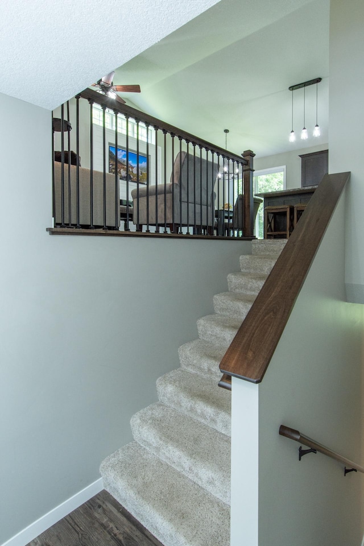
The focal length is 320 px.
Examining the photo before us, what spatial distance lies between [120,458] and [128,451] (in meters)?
0.09

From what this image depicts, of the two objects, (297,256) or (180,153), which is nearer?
(297,256)

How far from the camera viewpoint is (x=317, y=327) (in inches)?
60.8

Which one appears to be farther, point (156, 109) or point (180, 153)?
point (156, 109)

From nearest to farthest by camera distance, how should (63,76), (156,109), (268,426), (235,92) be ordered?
(268,426) → (63,76) → (235,92) → (156,109)

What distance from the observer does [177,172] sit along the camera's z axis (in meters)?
3.08

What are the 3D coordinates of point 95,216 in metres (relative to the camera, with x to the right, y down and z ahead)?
(-0.62, -0.41, 2.29)

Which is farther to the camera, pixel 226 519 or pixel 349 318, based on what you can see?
pixel 349 318

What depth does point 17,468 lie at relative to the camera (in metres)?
1.71

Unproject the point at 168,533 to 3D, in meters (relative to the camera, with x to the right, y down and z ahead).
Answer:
(-0.07, 1.36, 1.66)

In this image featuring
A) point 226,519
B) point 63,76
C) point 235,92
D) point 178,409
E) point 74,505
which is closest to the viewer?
point 63,76

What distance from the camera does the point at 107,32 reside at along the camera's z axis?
1.03 meters

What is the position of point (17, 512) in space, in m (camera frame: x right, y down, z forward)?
(-0.89, 1.30, 1.73)

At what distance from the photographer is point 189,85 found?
5812mm

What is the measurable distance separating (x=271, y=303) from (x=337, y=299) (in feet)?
3.01

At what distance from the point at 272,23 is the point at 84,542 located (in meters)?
5.55

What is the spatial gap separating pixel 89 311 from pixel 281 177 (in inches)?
281

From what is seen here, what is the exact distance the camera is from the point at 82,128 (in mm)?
5977

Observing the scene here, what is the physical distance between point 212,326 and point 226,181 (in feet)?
21.8

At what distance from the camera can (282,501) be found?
1.23m

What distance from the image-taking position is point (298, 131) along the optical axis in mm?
6699

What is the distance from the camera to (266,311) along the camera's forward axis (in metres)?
1.21

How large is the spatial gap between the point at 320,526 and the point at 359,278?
1.43m
